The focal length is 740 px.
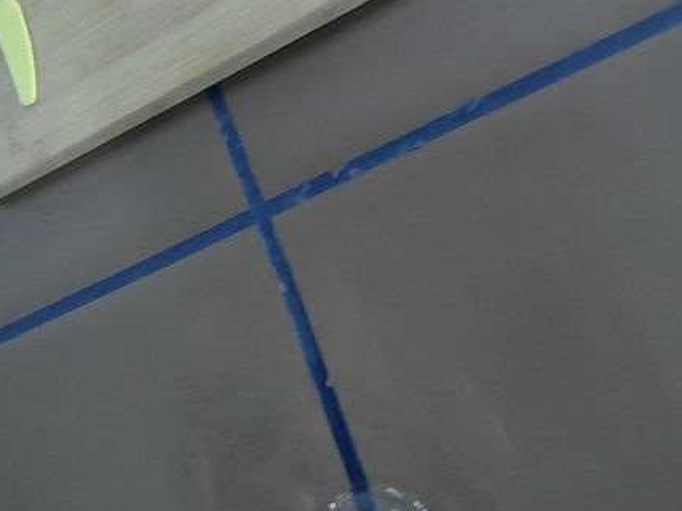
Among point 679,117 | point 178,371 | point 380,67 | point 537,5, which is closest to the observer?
point 679,117

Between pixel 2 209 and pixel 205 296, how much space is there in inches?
6.65

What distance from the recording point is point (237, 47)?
41.4 cm

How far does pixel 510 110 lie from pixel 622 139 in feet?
0.182

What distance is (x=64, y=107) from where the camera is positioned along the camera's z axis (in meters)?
0.457

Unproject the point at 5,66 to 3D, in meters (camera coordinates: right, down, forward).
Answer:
(-0.220, -0.124, 0.475)

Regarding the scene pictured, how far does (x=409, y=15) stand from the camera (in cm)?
39.5

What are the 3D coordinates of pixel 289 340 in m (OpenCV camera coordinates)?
(-0.029, 0.048, 0.417)

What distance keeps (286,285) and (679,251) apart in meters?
0.203

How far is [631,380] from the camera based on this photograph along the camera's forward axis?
35.3cm

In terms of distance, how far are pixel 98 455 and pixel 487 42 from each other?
337 mm

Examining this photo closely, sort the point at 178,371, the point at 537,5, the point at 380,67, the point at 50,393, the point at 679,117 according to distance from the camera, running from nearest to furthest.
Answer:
the point at 679,117 → the point at 537,5 → the point at 380,67 → the point at 178,371 → the point at 50,393

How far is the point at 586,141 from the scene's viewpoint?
361mm

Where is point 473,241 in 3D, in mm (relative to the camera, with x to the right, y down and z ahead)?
(68, -7, 381)

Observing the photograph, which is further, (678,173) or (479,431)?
(479,431)

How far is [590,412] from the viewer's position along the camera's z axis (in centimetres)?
36.0

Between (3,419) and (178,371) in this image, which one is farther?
(3,419)

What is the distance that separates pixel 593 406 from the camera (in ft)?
1.180

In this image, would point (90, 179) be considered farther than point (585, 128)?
Yes

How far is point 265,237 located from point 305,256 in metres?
0.028

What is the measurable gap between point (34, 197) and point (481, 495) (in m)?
0.334

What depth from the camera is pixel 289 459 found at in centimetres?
41.7

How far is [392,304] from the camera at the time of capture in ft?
1.300
